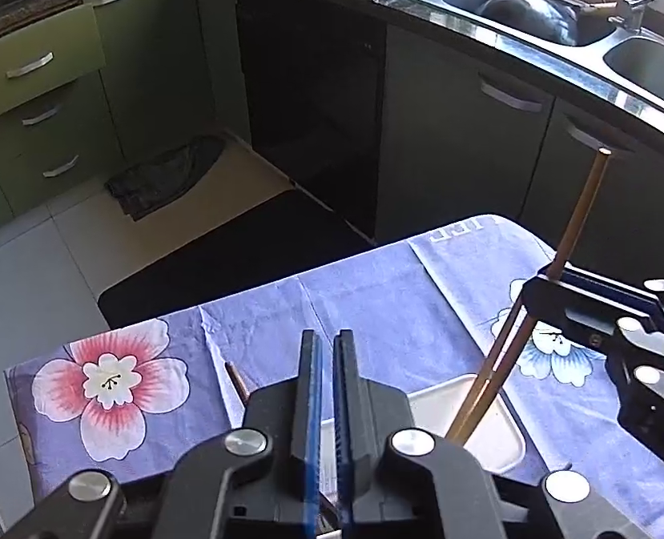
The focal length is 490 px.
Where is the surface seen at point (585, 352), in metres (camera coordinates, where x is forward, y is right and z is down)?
(0.465, 0.266, 0.092)

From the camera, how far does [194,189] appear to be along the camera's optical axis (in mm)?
1748

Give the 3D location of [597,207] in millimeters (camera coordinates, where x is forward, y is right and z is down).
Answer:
(785, 474, -101)

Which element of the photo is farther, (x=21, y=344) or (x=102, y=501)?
(x=21, y=344)

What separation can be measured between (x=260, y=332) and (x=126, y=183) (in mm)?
1498

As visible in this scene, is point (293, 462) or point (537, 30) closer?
point (293, 462)

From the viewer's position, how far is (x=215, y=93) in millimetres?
1757

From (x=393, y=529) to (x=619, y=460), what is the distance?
0.434 metres

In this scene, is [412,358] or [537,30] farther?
[537,30]

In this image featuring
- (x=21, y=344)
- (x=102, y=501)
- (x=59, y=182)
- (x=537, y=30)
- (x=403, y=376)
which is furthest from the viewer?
(x=59, y=182)

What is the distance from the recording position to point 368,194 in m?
1.344

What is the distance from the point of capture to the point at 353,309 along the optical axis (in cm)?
50.8

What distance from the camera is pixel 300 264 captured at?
1.495m

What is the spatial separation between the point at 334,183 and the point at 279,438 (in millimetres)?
1405

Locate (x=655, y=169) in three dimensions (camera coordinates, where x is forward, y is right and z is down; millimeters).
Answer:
(649, 515, -147)

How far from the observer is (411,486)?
7.5 cm

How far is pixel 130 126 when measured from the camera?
163.5 centimetres

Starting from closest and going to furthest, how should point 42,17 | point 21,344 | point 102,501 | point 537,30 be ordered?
point 102,501
point 537,30
point 42,17
point 21,344

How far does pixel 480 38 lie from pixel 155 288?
1.144m

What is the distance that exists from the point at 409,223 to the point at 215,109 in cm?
101.3

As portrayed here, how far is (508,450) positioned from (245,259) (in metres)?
1.210

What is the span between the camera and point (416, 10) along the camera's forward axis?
34.71 inches

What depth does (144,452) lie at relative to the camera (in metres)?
0.402
